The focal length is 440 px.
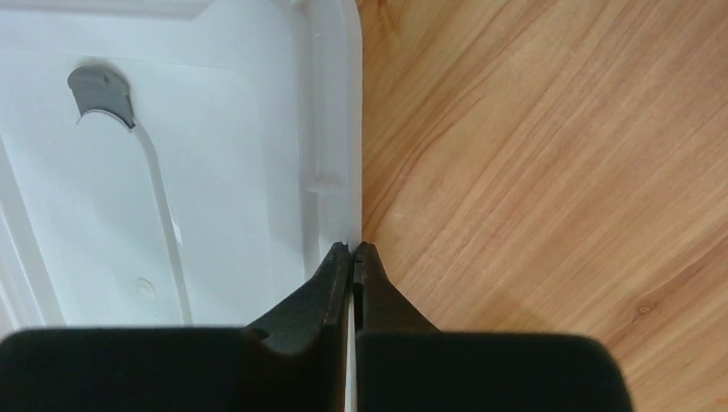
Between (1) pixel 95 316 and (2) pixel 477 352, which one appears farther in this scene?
(1) pixel 95 316

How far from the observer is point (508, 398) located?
0.031 meters

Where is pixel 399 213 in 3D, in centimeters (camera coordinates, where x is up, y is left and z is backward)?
(-0.3, -1.6, -19.7)

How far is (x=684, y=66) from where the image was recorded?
154 millimetres

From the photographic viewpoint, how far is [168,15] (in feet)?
0.479

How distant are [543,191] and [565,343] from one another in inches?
6.32

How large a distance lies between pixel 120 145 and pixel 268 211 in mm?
71

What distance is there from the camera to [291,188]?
0.499ft

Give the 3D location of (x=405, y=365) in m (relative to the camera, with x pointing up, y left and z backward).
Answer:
(-0.012, -0.003, -0.032)

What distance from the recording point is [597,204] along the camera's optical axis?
179 mm

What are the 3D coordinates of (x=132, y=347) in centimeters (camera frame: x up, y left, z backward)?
(-1.1, 1.7, -3.4)

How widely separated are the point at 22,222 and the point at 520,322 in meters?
0.262

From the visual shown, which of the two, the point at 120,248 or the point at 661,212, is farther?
the point at 120,248

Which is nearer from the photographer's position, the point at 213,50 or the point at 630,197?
the point at 213,50

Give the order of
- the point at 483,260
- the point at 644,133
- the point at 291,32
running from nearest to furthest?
the point at 291,32, the point at 644,133, the point at 483,260

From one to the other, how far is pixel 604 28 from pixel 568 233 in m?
0.083

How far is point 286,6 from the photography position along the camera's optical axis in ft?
0.431

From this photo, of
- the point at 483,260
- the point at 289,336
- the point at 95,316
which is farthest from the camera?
the point at 95,316

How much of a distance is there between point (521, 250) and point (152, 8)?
6.80 inches

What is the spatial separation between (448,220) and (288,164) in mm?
80

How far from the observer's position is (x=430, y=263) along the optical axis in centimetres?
20.4

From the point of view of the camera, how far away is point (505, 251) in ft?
0.640

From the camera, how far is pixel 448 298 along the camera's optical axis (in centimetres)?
21.0
